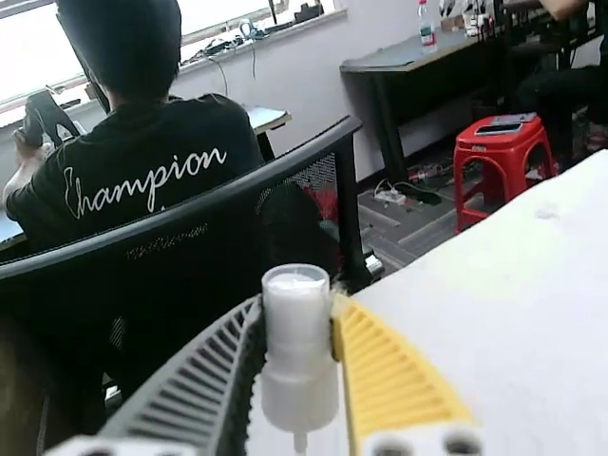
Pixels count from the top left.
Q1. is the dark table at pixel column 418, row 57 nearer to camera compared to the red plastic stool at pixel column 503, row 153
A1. no

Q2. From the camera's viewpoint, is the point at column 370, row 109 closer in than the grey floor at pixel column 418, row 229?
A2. no

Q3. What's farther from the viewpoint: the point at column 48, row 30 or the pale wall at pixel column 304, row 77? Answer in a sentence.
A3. Between the point at column 48, row 30 and the pale wall at pixel column 304, row 77, the object deeper in the scene is the pale wall at pixel column 304, row 77.

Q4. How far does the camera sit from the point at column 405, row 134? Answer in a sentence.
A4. Looking through the camera, the point at column 405, row 134 is about 235.1 centimeters away.

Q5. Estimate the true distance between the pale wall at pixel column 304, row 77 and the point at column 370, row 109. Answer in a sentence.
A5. The 3D distance between the pale wall at pixel column 304, row 77 and the point at column 370, row 109 comes to 42.0 centimeters.

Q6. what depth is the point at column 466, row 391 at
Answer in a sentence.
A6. From where the picture was taken, the point at column 466, row 391 is about 37.8 centimeters away.

